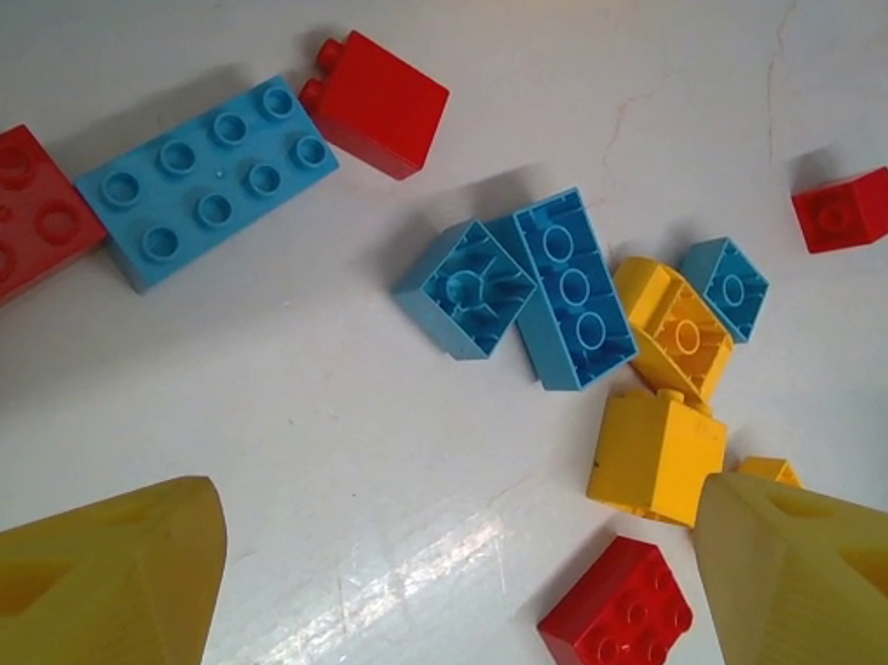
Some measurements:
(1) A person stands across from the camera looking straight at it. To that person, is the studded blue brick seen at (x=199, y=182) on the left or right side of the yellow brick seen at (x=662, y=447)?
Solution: right
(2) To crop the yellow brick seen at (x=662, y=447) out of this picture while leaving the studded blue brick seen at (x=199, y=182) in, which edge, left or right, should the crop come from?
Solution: right
